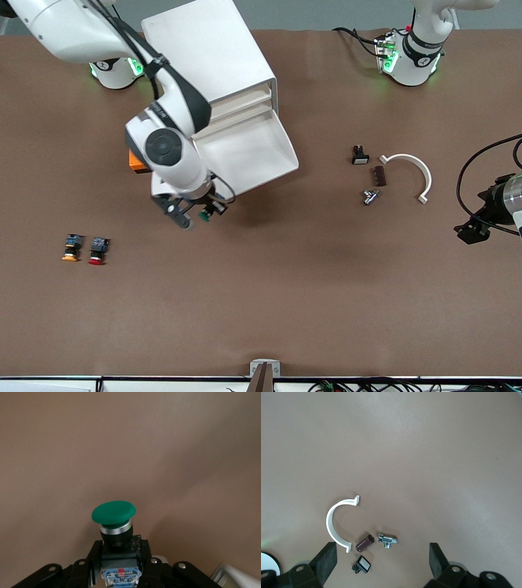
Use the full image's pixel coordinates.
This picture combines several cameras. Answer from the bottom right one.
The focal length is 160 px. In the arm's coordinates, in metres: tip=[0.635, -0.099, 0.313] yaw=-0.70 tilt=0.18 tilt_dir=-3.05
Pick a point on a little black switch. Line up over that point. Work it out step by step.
Little black switch: at (361, 565)
Going straight down, the gripper lands at: (402, 490)
Offset right in the picture ≈ -0.134 m
Offset up in the picture ≈ -0.254 m
Picture right, in the arm's axes = (cos(yaw), sin(yaw)) = (cos(-0.70), sin(-0.70)) = (0.765, -0.644)
Picture up, in the arm's axes = (-sin(yaw), cos(yaw)) = (0.644, 0.765)
Move = offset right × picture right + offset up × picture up = -0.134 × (0.765, -0.644) + (-0.254) × (0.644, 0.765) = (-0.266, -0.108) m
New position = tip + move = (0.635, -0.099) + (-0.266, -0.108) = (0.369, -0.207) m
Length of the move = √((-0.266)² + (-0.108)²) = 0.287 m
Lined up before the move (within 0.02 m)? 0.287 ≥ 0.02, so no
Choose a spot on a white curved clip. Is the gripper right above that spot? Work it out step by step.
White curved clip: at (329, 522)
Going straight down, the gripper lands at: (402, 490)
Offset right in the picture ≈ -0.239 m
Offset up in the picture ≈ -0.110 m
Picture right, in the arm's axes = (cos(yaw), sin(yaw)) = (cos(-0.70), sin(-0.70)) = (0.765, -0.644)
Picture up, in the arm's axes = (-sin(yaw), cos(yaw)) = (0.644, 0.765)
Move = offset right × picture right + offset up × picture up = -0.239 × (0.765, -0.644) + (-0.110) × (0.644, 0.765) = (-0.254, 0.070) m
New position = tip + move = (0.635, -0.099) + (-0.254, 0.070) = (0.381, -0.029) m
Length of the move = √((-0.254)² + 0.070²) = 0.263 m
Lined up (within 0.02 m)? 0.263 ≥ 0.02, so no
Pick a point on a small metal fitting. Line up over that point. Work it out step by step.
Small metal fitting: at (388, 540)
Going straight down, the gripper lands at: (402, 490)
Offset right in the picture ≈ -0.046 m
Offset up in the picture ≈ -0.160 m
Picture right, in the arm's axes = (cos(yaw), sin(yaw)) = (cos(-0.70), sin(-0.70)) = (0.765, -0.644)
Picture up, in the arm's axes = (-sin(yaw), cos(yaw)) = (0.644, 0.765)
Move = offset right × picture right + offset up × picture up = -0.046 × (0.765, -0.644) + (-0.160) × (0.644, 0.765) = (-0.138, -0.093) m
New position = tip + move = (0.635, -0.099) + (-0.138, -0.093) = (0.497, -0.192) m
Length of the move = √((-0.138)² + (-0.093)²) = 0.166 m
Lined up before the move (within 0.02 m)? 0.166 ≥ 0.02, so no
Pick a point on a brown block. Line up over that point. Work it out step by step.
Brown block: at (365, 542)
Going straight down, the gripper lands at: (402, 490)
Offset right in the picture ≈ -0.120 m
Offset up in the picture ≈ -0.171 m
Picture right, in the arm's axes = (cos(yaw), sin(yaw)) = (cos(-0.70), sin(-0.70)) = (0.765, -0.644)
Picture up, in the arm's axes = (-sin(yaw), cos(yaw)) = (0.644, 0.765)
Move = offset right × picture right + offset up × picture up = -0.120 × (0.765, -0.644) + (-0.171) × (0.644, 0.765) = (-0.202, -0.054) m
New position = tip + move = (0.635, -0.099) + (-0.202, -0.054) = (0.433, -0.153) m
Length of the move = √((-0.202)² + (-0.054)²) = 0.209 m
Lined up before the move (within 0.02 m)? 0.209 ≥ 0.02, so no
